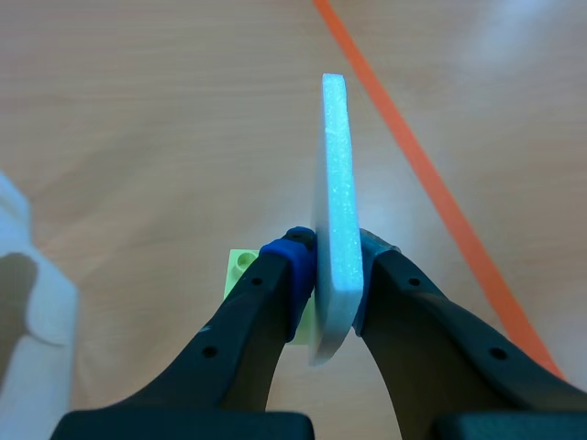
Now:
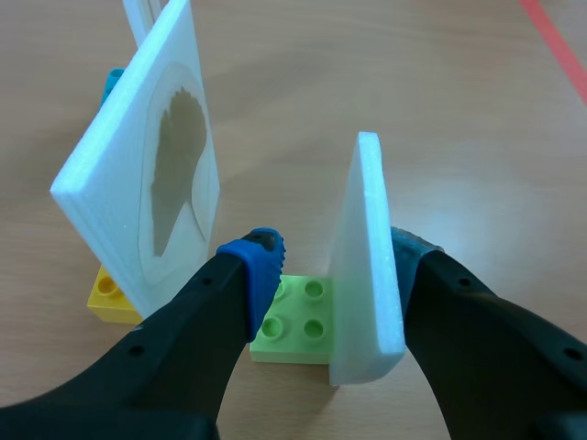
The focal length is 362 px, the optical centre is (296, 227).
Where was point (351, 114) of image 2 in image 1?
[188, 183]
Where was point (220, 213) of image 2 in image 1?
[80, 311]
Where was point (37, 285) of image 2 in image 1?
out of view
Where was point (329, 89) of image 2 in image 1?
[167, 164]
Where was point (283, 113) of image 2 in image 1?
[127, 198]
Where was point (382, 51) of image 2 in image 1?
[211, 113]
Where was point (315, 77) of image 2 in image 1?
[152, 155]
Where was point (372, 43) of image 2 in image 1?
[203, 106]
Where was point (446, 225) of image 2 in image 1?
hidden
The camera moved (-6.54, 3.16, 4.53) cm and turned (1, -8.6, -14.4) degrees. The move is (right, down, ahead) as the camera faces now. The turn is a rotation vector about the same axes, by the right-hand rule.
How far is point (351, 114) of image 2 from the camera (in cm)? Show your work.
Match in image 1: (188, 183)
Lens distortion: small
Without the rotation = (188, 183) rotated by (-1, 8.6, 14.4) degrees = (258, 173)
Disparity in x = 258 - 351 = -93 px
Pixels from centre = 258 - 296 = -38 px
Depth = (focal length × move right - pixels from centre × move ahead) / disparity = (362 × (-6.54) - (-38) × 4.53) / (-93) = (-2367.48 - (-172.14)) / (-93) = -2195.34 / (-93) = 23.6 cm
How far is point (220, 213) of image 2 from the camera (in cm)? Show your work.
Match in image 1: (80, 311)
Lens distortion: small
Without the rotation = (80, 311) rotated by (-1, 8.6, 14.4) degrees = (134, 265)
Disparity in x = 134 - 220 = -86 px
Pixels from centre = 134 - 296 = -162 px
Depth = (focal length × move right - pixels from centre × move ahead) / disparity = (362 × (-6.54) - (-162) × 4.53) / (-86) = (-2367.48 - (-733.86)) / (-86) = -1633.62 / (-86) = 19.0 cm
